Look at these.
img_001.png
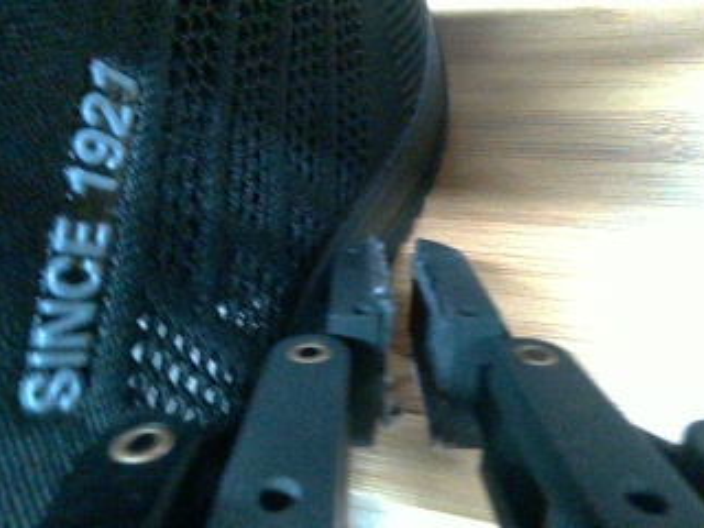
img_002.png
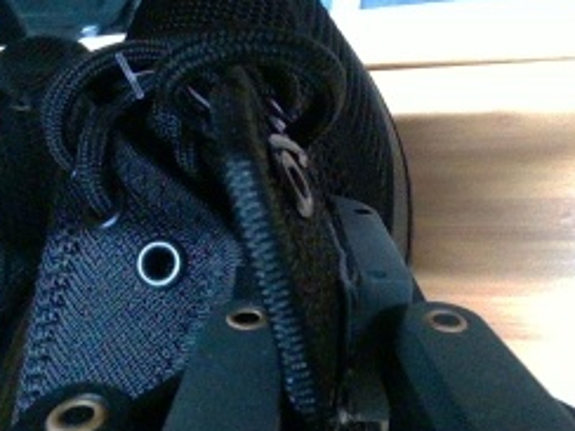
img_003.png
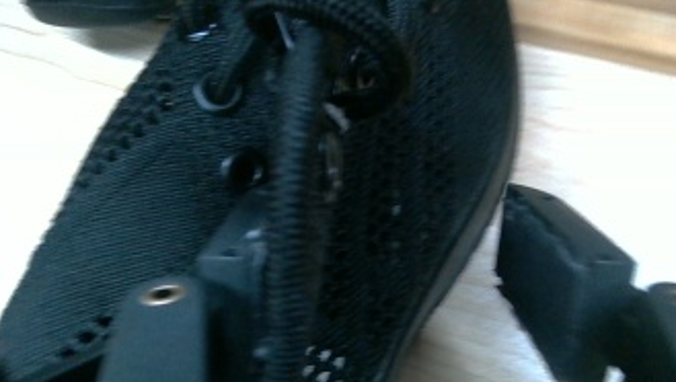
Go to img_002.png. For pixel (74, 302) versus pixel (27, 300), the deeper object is pixel (27, 300).
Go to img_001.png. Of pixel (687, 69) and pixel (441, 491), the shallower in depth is pixel (441, 491).
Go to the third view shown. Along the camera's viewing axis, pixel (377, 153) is 9.2 cm out.
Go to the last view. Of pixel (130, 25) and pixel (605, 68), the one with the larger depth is pixel (130, 25).
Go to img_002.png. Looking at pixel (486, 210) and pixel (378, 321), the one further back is pixel (486, 210).
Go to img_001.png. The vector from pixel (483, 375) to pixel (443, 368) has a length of 0.7 cm.
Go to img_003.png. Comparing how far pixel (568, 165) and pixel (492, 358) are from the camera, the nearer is pixel (492, 358).
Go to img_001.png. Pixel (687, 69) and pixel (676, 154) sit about 3.5 cm from each other.
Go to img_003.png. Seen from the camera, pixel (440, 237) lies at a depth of 9.7 cm.
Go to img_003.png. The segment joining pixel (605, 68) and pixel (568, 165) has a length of 4.7 cm.
